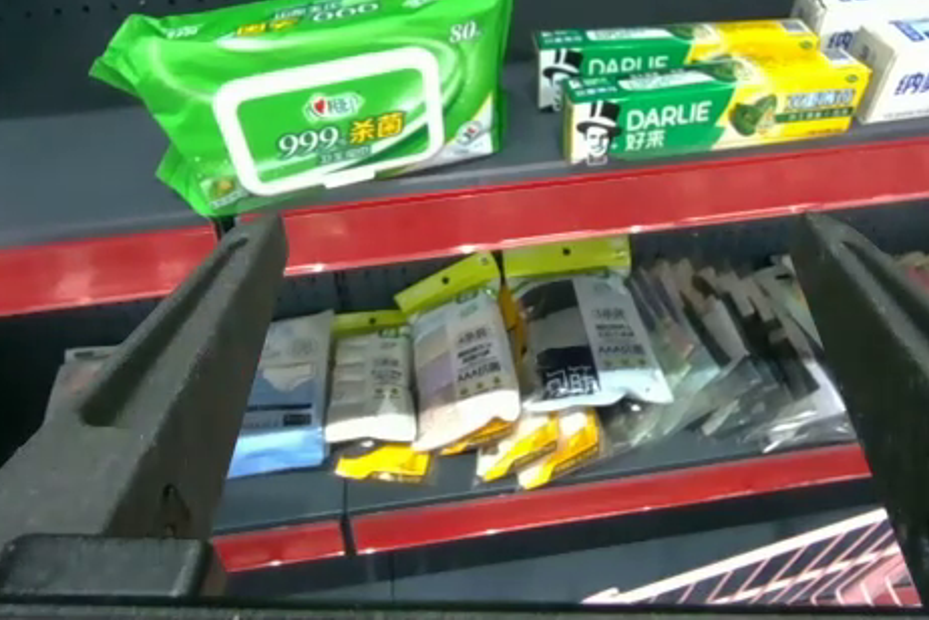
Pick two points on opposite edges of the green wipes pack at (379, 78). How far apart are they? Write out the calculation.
Real span: about 18.8 cm
Edges: (156, 119), (501, 57)
Span in the image = sqrt((501 - 156)^2 + (119 - 57)^2) = 351 px
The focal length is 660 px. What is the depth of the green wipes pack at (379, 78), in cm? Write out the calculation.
Depth = focal length * real span / span in the image = 660 * 18.8 / 351 = 35.4 cm
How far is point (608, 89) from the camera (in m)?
0.408
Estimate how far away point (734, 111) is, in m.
0.427
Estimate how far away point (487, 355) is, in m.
0.759
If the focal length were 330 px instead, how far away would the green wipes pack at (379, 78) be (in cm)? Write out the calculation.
Depth = focal length * real span / span in the image = 330 * 18.8 / 351 = 17.7 cm
